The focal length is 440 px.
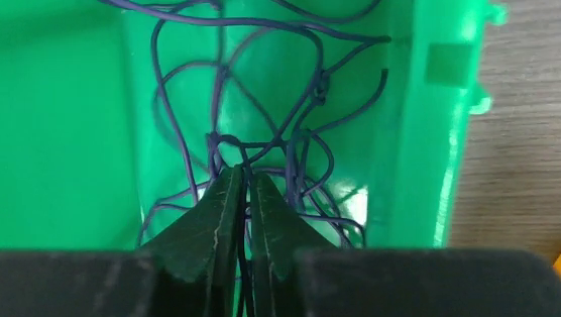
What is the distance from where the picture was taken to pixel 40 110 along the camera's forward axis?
12.8 cm

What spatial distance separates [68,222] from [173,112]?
0.056m

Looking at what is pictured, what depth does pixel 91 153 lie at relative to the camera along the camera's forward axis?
155mm

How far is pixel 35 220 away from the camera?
0.134 meters

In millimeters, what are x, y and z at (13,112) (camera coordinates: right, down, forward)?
(-76, -13, 119)

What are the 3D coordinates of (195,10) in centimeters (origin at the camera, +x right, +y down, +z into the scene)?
(-3.1, -5.3, 15.3)

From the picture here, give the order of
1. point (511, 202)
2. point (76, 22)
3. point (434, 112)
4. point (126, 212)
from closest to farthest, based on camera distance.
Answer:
1. point (434, 112)
2. point (76, 22)
3. point (511, 202)
4. point (126, 212)

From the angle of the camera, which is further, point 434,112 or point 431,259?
point 434,112

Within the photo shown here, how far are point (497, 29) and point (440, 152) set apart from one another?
0.228ft

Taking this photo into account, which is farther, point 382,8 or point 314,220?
point 314,220

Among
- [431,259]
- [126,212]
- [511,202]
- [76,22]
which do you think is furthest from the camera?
[126,212]

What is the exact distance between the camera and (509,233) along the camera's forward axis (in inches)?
6.42

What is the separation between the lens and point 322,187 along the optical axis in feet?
0.554

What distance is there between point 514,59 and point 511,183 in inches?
1.70

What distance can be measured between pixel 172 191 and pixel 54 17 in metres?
0.085

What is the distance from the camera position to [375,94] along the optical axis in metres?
0.153

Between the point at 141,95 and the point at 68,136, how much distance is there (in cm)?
3.8

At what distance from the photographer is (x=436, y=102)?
88 mm

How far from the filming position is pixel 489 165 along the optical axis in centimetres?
15.5

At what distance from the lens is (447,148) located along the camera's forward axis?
0.298ft

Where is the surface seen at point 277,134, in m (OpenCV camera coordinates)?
(-0.001, -0.009, 0.163)
